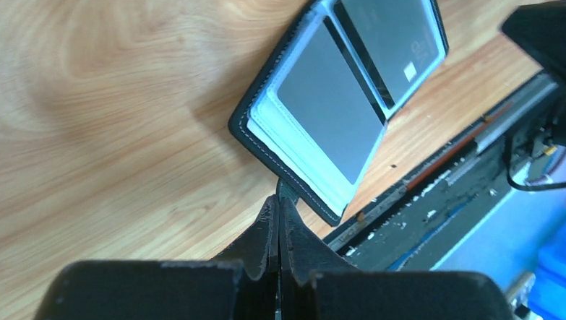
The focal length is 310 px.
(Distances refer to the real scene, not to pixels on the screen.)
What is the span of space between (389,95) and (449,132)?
4.40 inches

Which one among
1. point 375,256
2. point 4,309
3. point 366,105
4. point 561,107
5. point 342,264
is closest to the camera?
point 342,264

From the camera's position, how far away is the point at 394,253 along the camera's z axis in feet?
0.977

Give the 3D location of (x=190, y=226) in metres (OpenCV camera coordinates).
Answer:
(-0.051, 0.036, 0.170)

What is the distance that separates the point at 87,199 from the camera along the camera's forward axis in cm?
13.7

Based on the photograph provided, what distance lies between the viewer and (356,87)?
0.183 m

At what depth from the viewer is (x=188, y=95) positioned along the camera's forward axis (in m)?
0.146

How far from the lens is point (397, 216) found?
0.281m

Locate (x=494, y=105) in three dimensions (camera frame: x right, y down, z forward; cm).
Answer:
(20.9, -5.4, 30.7)

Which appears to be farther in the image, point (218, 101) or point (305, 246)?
point (218, 101)

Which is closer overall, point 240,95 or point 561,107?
point 240,95

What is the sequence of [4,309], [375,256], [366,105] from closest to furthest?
1. [4,309]
2. [366,105]
3. [375,256]

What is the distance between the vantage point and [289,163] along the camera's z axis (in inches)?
6.38

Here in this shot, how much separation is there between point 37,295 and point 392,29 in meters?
0.231

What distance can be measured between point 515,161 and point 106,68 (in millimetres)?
421

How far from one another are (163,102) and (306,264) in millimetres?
103

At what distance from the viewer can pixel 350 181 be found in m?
0.195

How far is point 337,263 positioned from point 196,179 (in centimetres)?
10.5

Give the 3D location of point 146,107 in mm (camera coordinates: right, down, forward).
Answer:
(-60, -23, 138)

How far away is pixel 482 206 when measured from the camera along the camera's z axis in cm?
36.5

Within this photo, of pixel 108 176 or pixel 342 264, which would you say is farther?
pixel 108 176

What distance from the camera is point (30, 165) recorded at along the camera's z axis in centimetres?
12.2

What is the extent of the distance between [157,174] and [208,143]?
0.029 meters
